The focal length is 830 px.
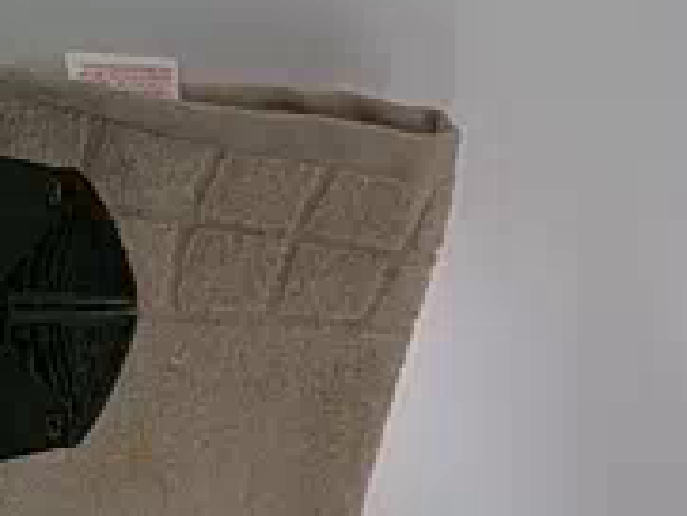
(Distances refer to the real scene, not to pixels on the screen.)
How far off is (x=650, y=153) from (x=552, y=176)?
0.055 m

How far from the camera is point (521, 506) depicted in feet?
1.271

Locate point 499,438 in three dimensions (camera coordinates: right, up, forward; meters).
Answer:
(0.069, -0.080, 0.354)

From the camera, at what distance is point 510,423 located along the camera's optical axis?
35.3 cm

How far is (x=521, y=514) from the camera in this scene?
0.391 metres

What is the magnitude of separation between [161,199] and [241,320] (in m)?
0.045

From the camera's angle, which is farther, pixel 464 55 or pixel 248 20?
pixel 464 55

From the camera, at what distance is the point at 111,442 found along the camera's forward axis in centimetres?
24.1

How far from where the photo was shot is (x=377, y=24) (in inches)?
9.40

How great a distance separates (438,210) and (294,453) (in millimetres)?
94

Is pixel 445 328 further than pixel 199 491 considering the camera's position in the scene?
Yes

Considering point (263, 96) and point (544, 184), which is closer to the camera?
point (263, 96)

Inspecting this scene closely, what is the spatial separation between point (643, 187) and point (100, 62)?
22.4 centimetres

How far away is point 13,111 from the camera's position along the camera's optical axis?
0.196 metres

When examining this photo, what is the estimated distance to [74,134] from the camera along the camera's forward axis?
20.3 centimetres

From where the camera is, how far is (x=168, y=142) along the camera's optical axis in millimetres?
211

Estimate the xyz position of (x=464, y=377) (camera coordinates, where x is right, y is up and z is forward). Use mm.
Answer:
(49, -48, 324)

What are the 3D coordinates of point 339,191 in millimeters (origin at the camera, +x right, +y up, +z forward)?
(0, 18, 233)

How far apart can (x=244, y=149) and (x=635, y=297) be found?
219 mm

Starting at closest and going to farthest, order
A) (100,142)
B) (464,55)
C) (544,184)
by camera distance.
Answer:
(100,142) < (464,55) < (544,184)

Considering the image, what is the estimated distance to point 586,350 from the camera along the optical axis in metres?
0.360

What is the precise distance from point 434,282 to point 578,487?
0.183 m

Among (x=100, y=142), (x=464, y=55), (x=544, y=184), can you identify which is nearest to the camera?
(x=100, y=142)
